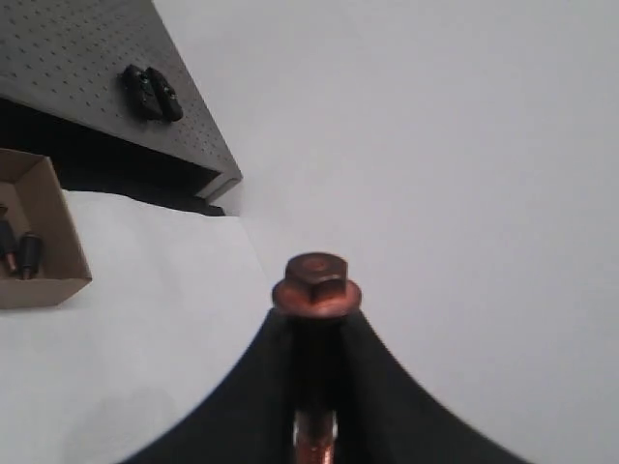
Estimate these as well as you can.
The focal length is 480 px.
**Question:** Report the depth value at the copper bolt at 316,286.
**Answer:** 9.7 centimeters.

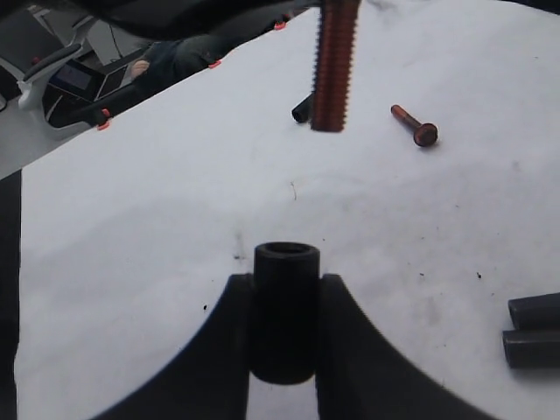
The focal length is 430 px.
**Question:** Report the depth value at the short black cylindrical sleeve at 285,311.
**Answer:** 10.5 centimeters.

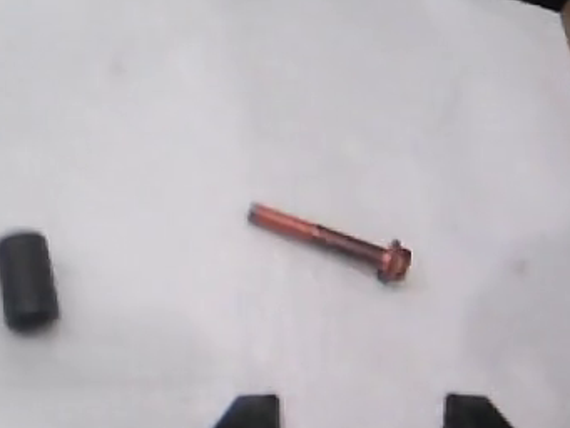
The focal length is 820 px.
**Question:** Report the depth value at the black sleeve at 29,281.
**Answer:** 29.6 centimeters.

